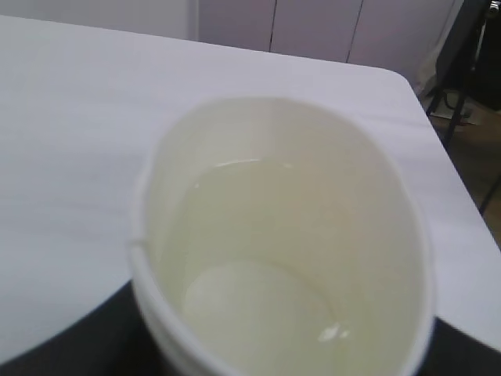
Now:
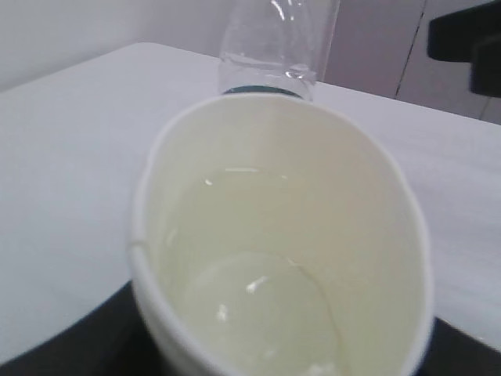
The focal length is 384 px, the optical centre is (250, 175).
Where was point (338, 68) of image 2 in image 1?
[210, 21]
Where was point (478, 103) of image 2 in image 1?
[344, 43]
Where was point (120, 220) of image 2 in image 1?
out of view
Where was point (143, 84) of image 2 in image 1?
out of view
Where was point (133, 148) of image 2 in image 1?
out of view
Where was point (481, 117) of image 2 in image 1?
[348, 57]
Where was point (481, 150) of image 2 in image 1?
[313, 91]
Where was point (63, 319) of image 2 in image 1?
out of view
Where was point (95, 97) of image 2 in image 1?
out of view
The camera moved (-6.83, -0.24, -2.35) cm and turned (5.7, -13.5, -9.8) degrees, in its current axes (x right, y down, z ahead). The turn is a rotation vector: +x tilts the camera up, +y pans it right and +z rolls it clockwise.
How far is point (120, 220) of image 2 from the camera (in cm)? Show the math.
In image 1: out of view, so can't triangulate
Estimated depth ≈ 25.2 cm
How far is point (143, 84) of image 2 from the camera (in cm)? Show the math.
In image 1: out of view, so can't triangulate
Estimated depth ≈ 43.4 cm
